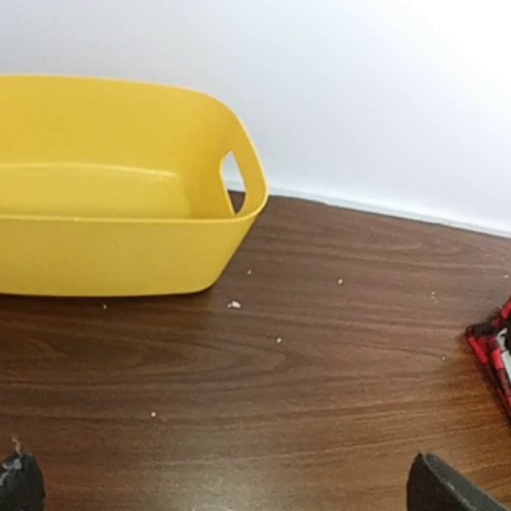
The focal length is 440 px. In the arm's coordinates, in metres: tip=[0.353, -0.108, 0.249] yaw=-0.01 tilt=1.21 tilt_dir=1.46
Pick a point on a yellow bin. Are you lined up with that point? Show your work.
Yellow bin: at (78, 248)
Spot straight below the gripper: below the image
Offset right in the image ~ -0.076 m
Offset up in the image ~ 0.198 m
Image right, in the arm's axes = (cos(yaw), sin(yaw)) = (cos(-0.01), sin(-0.01)) = (1.000, -0.010)
Image up, in the arm's axes = (-sin(yaw), cos(yaw)) = (0.010, 1.000)
Move = offset right * image right + offset up * image up = -0.076 * (1.000, -0.010) + 0.198 * (0.010, 1.000) = (-0.074, 0.199) m
New position = tip + move = (0.353, -0.108) + (-0.074, 0.199) = (0.279, 0.091) m
Length of the move = sqrt((-0.074)**2 + 0.199**2) = 0.212 m
Lined up (within 0.02 m)? 0.212 >= 0.02, so no
